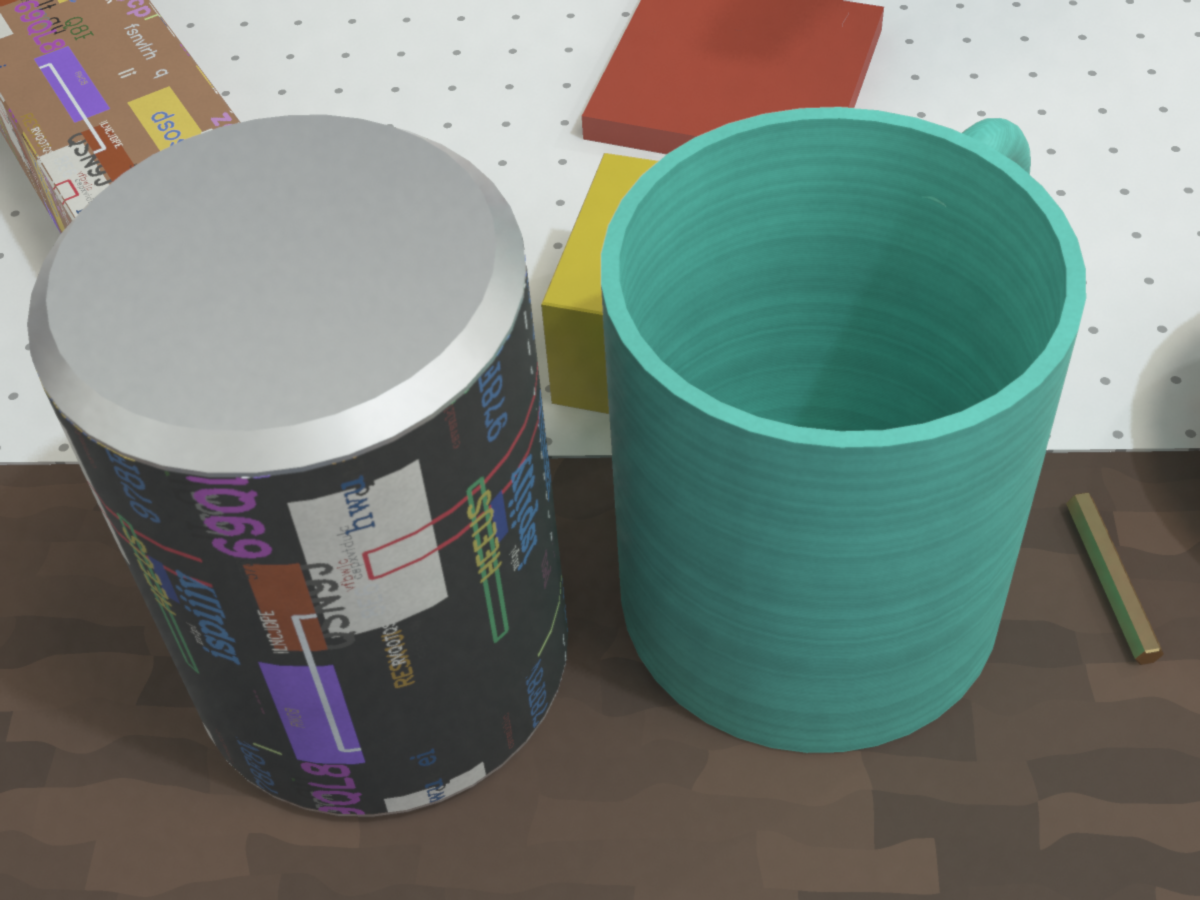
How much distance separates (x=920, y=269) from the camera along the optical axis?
29.7 cm

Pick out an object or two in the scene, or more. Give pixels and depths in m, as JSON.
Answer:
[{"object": "mug", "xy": [834, 332], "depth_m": 0.319}]

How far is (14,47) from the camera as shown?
39.3 centimetres

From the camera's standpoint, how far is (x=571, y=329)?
33.8cm

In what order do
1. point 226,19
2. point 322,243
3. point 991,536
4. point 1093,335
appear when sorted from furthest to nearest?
point 226,19, point 1093,335, point 991,536, point 322,243

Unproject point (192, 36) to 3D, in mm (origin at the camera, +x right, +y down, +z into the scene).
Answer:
(-115, -117, 453)

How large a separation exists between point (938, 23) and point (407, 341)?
10.55 inches

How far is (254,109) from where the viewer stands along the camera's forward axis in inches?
16.96

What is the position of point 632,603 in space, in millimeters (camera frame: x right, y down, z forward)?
(6, 29, 306)

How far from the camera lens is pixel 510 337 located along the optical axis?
9.10 inches

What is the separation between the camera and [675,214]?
0.28 metres

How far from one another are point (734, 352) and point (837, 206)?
40 millimetres

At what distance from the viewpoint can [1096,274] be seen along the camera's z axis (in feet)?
1.24

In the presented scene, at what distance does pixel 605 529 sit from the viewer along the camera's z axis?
0.34 metres

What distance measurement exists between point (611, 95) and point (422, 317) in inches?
8.03

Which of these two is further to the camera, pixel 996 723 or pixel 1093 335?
pixel 1093 335

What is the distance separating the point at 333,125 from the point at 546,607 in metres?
0.09

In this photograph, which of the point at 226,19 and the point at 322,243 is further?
the point at 226,19
